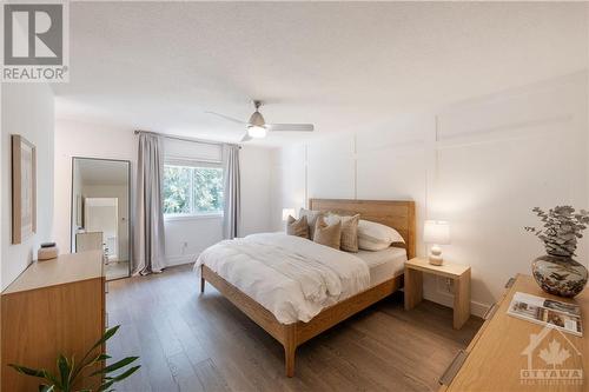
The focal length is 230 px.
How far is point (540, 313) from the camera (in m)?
1.20
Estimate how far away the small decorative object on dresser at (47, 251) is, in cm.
184.4
